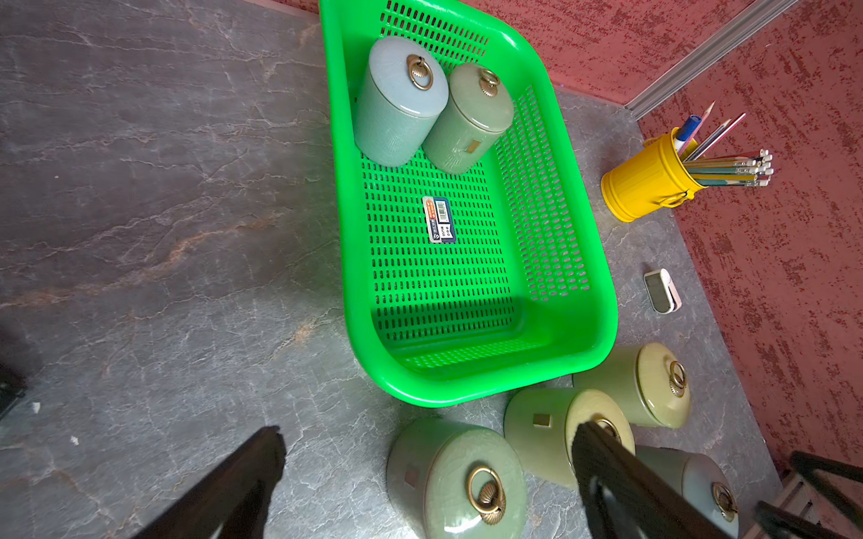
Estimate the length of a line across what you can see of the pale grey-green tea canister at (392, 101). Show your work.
Actual size ≈ 7.7 cm
Edges: (359, 91), (438, 115)
Size in the image = √((438 - 359)² + (115 - 91)²) = 83 px
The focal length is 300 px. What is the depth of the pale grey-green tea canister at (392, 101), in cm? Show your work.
Distance = focal length × actual size / size in the image = 300 × 7.7 / 83 = 27.8 cm
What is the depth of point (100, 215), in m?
0.226
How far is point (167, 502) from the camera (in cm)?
19.9
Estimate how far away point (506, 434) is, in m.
0.314
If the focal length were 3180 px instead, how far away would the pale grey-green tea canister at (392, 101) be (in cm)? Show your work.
Distance = focal length × actual size / size in the image = 3180 × 7.7 / 83 = 295.0 cm
